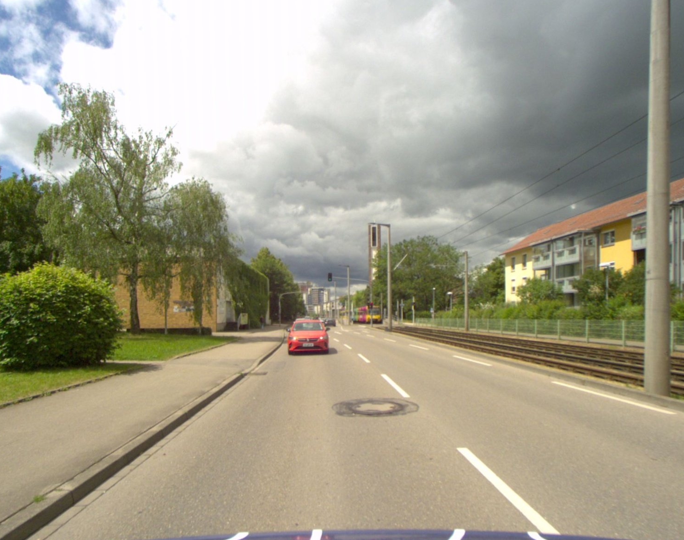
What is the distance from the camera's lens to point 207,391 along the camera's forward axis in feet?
28.5

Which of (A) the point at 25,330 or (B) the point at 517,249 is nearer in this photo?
(A) the point at 25,330

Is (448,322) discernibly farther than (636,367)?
Yes

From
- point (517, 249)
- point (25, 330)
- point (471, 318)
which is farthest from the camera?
point (517, 249)

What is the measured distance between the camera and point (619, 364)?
13.7 metres

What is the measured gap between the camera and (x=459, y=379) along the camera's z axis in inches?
395

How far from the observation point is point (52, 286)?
990cm

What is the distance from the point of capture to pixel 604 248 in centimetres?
3704

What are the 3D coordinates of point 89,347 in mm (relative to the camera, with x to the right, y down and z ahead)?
(-6318, 1934, 9939)

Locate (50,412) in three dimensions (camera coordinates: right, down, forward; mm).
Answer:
(-4880, 2366, 6476)

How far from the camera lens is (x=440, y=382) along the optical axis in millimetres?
9706

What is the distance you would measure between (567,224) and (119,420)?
159 feet

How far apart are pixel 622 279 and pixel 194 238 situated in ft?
79.8

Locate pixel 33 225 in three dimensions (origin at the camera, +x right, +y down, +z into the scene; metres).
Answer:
(-20.92, -2.90, 27.76)

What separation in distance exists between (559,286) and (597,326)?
1391 centimetres

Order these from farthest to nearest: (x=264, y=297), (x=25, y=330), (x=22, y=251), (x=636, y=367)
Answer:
(x=264, y=297) > (x=22, y=251) > (x=636, y=367) > (x=25, y=330)

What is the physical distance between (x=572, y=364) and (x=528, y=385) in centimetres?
605

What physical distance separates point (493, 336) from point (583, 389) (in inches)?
829

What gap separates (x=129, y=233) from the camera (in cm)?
2708

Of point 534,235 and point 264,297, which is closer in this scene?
point 534,235

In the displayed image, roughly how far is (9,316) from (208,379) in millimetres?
4677

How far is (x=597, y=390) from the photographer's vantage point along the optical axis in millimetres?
7928

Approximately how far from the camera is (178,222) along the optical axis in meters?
23.2
